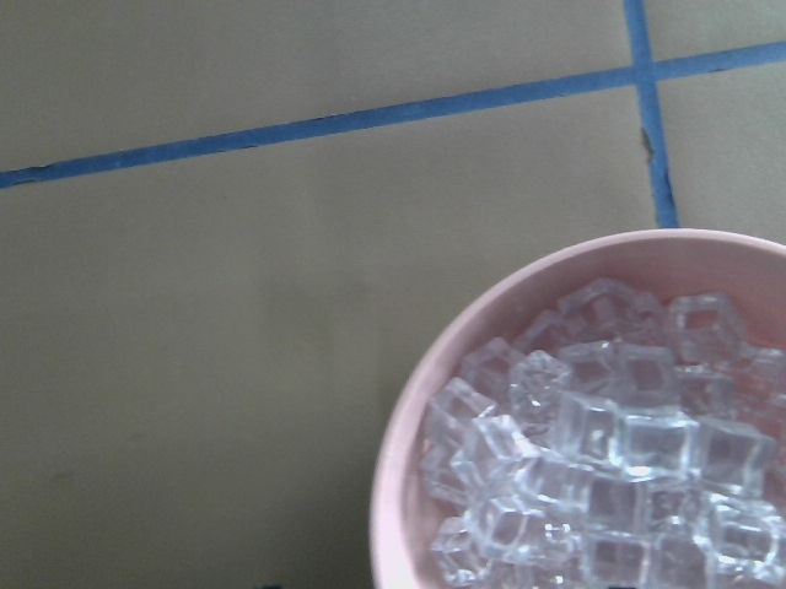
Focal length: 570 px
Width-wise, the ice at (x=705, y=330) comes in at 3.1 centimetres.
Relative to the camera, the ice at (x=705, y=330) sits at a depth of 23.8 centimetres.
